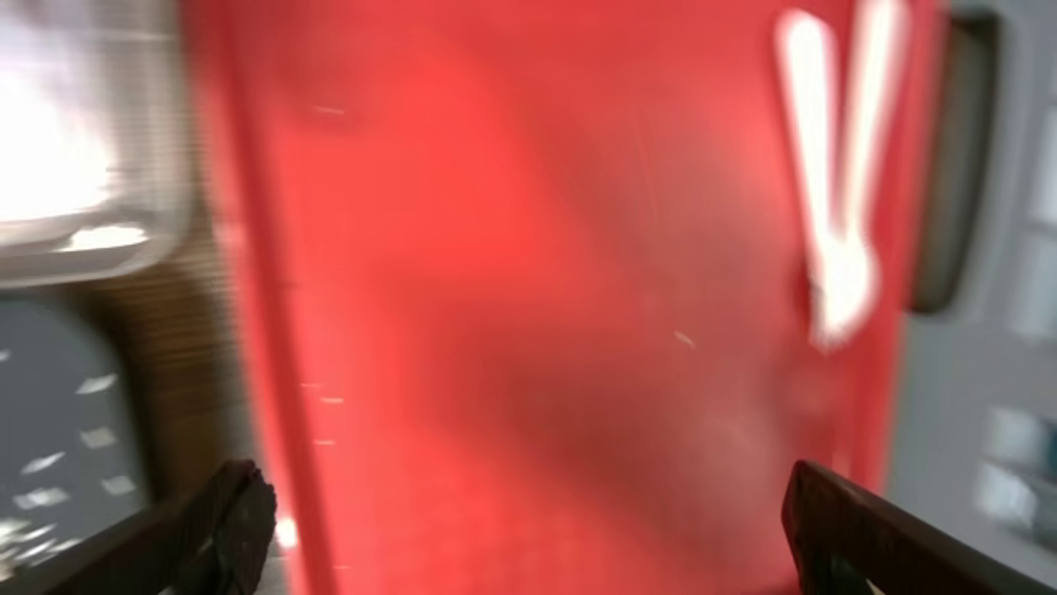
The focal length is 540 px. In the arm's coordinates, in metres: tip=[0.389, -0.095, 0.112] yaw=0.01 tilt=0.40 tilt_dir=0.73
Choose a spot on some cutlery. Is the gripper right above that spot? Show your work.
Cutlery: at (846, 285)
Spot straight below the gripper: (431, 328)
Gap right in the picture ≈ 0.195 m
Gap up in the picture ≈ 0.010 m
Picture right, in the arm's axes = (cos(yaw), sin(yaw)) = (cos(0.01), sin(0.01)) = (1.000, 0.010)
Picture up, in the arm's axes = (-sin(yaw), cos(yaw)) = (-0.010, 1.000)
Move = gap right × picture right + gap up × picture up = 0.195 × (1.000, 0.010) + 0.010 × (-0.010, 1.000) = (0.195, 0.012) m
Target = tip + move = (0.389, -0.095) + (0.195, 0.012) = (0.584, -0.083) m
Length of the move = √(0.195² + 0.012²) = 0.195 m
Lined up (within 0.02 m)? 0.195 ≥ 0.02, so no
